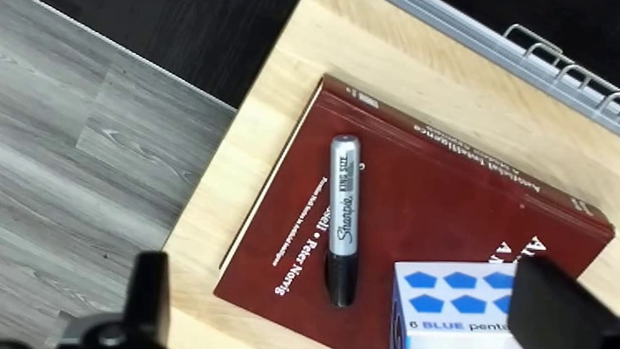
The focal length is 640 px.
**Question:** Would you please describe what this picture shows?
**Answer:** A silver and black marker lies on a dark red book on a light wooden surface, with a white and blue box near the bottom edge and a spiral-bound item at the top right.

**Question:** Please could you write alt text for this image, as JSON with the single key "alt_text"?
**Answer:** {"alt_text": "Overhead view of a Sharpie marker resting on a dark red book on a pale wooden surface, beside a box printed with blue pentagons."}

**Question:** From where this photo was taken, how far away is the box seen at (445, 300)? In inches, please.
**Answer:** 18.4

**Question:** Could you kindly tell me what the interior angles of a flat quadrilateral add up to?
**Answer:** They add up to 360 degrees.

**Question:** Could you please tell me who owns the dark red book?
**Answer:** Can't tell from the photo.

